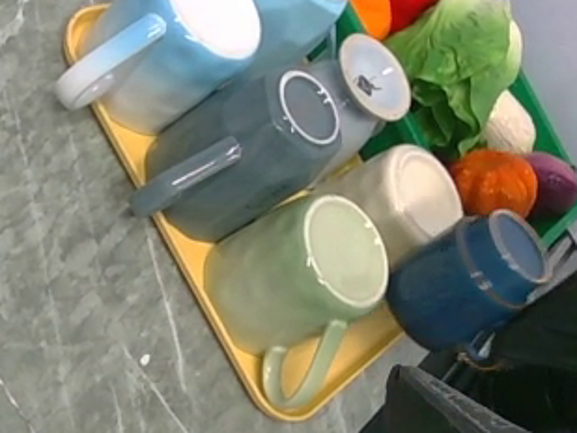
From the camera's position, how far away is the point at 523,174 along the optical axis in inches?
25.00

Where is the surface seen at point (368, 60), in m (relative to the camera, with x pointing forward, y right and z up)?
(0.528, 0.054, 0.107)

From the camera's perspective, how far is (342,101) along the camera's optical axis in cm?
51.0

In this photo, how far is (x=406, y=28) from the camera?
0.662 m

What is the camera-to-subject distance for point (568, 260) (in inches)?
33.01

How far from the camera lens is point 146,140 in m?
0.486

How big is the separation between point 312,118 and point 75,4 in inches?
7.52

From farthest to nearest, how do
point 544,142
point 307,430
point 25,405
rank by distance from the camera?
point 544,142 > point 307,430 > point 25,405

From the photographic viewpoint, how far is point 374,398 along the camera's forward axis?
1.801 ft

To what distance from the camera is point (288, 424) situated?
482 millimetres

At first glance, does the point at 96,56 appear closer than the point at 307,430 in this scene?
Yes

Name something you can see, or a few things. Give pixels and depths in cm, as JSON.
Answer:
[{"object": "mug", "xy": [467, 280], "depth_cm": 43.2}]

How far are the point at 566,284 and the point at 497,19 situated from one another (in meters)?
0.291

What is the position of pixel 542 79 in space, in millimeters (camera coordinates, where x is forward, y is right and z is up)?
(807, 260, 140)

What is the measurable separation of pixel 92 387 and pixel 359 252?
0.581ft

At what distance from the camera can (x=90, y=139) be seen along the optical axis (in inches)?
18.11

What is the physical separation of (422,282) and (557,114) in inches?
17.21

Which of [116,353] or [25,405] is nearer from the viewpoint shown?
[25,405]
